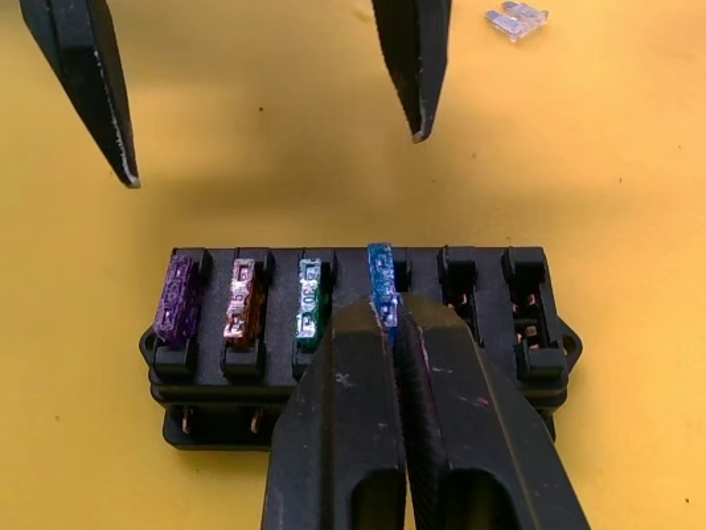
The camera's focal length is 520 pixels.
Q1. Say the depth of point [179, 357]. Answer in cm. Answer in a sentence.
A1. Seen from the camera, point [179, 357] lies at a depth of 11.6 cm.

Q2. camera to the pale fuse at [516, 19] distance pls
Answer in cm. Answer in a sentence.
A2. The distance from the camera to the pale fuse at [516, 19] is 21.3 cm.

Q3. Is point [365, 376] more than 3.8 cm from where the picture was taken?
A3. yes

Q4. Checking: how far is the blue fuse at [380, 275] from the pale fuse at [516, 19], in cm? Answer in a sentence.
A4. The segment joining the blue fuse at [380, 275] and the pale fuse at [516, 19] has a length of 15.8 cm.

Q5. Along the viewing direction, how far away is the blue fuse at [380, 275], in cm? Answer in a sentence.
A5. The blue fuse at [380, 275] has a depth from the camera of 11.0 cm.

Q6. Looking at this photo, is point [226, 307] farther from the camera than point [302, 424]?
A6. yes

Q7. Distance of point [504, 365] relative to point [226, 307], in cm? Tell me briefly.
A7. The 3D distance between point [226, 307] and point [504, 365] comes to 6.7 cm.

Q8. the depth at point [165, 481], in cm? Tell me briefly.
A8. Point [165, 481] appears at a camera distance of 13.0 cm.

